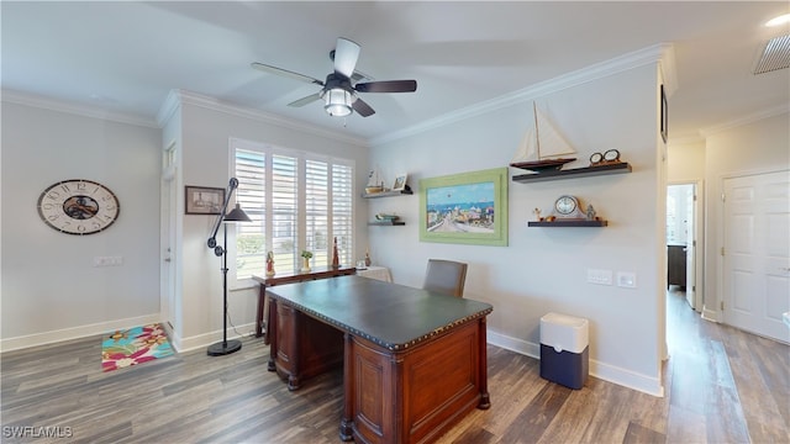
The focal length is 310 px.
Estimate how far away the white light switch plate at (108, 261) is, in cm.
394.3
